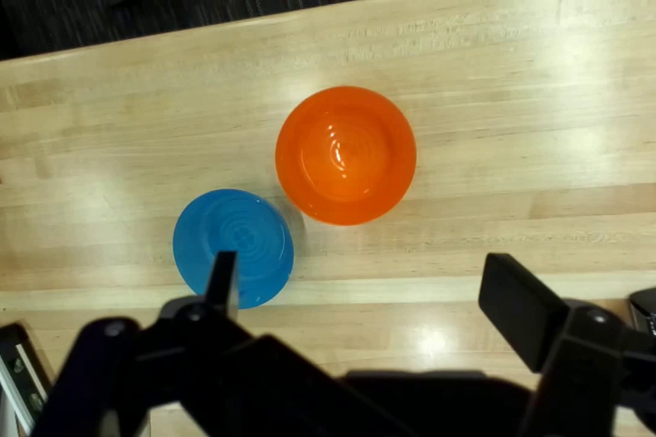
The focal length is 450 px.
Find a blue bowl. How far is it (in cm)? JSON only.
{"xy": [254, 233], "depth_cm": 45.9}
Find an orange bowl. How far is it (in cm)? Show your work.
Pixel: (345, 155)
Edge pixels: (274, 155), (416, 155)
Apparent size = 416 − 274 = 142 px
Physical size ≈ 12.7 cm
Depth = focal length × physical size ÷ apparent size = 450 × 12.7 ÷ 142 = 40.2 cm
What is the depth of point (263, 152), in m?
0.442
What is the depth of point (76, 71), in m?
0.459
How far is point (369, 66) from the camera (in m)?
0.404
